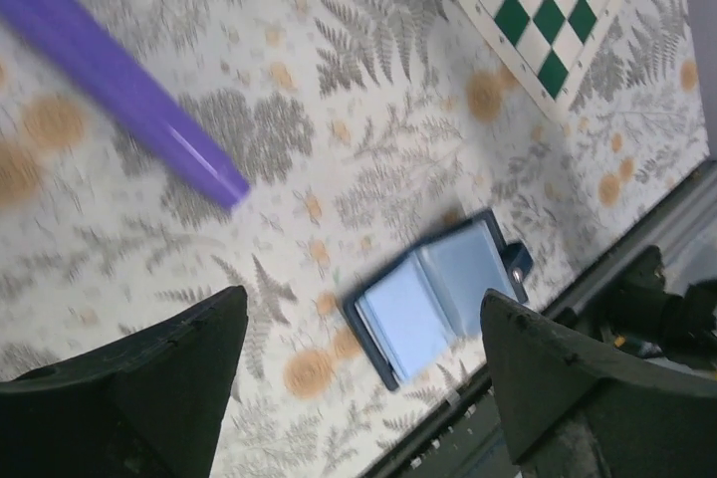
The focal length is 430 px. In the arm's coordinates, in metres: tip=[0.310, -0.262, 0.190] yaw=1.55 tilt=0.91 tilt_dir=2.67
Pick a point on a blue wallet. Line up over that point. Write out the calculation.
Blue wallet: at (412, 309)
Spot straight below the gripper: (239, 252)
Gap right in the image ≈ 0.144 m
Gap up in the image ≈ -0.056 m
Image right, in the arm's axes = (cos(yaw), sin(yaw)) = (cos(1.55), sin(1.55)) = (0.021, 1.000)
Image up, in the arm's axes = (-sin(yaw), cos(yaw)) = (-1.000, 0.021)
Move = gap right × image right + gap up × image up = 0.144 × (0.021, 1.000) + (-0.056) × (-1.000, 0.021) = (0.059, 0.143) m
Target = tip + move = (0.310, -0.262) + (0.059, 0.143) = (0.369, -0.119) m
Distance to move = √(0.059² + 0.143²) = 0.155 m
Lined up to begin with (within 0.02 m)? 0.155 ≥ 0.02, so no
